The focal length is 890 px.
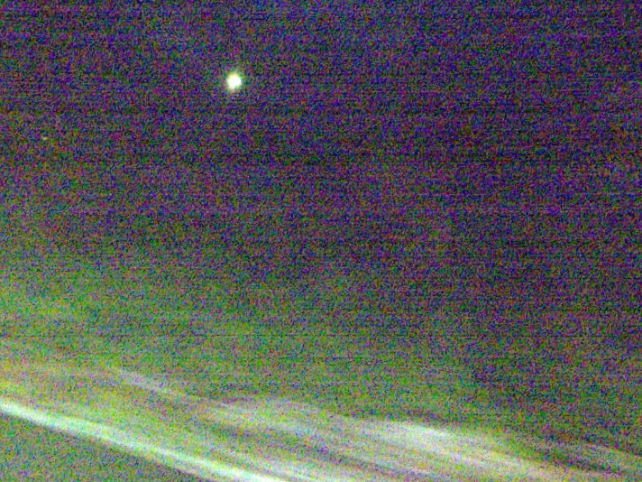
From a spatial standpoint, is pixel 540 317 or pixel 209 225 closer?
pixel 540 317

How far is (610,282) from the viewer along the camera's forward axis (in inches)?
424

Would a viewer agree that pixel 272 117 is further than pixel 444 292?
Yes

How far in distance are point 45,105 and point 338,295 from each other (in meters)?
7.63

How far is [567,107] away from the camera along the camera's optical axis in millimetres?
13653

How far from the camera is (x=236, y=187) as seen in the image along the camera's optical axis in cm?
1404

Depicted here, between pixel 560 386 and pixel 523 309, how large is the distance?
153 centimetres

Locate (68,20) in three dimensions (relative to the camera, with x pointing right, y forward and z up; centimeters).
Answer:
(-527, 1854, 444)

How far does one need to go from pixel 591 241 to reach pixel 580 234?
0.62ft

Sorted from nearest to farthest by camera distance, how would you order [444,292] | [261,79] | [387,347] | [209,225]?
[387,347]
[444,292]
[209,225]
[261,79]

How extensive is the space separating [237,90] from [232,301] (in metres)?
5.07

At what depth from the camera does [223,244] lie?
12.7 meters

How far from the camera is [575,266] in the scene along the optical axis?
432 inches

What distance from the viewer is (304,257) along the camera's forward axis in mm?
12263

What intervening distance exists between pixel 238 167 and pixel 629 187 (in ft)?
20.0

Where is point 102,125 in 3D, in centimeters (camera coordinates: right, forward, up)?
(-416, 1687, 210)

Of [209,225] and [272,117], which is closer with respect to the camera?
[209,225]

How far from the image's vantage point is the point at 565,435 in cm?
838

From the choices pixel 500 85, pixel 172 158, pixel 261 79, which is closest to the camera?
pixel 172 158

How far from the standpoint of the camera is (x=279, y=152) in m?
14.6

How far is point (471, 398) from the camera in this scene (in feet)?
29.8

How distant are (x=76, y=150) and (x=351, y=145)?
5415mm

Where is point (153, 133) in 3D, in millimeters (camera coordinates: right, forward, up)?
(-2961, 15663, 1833)
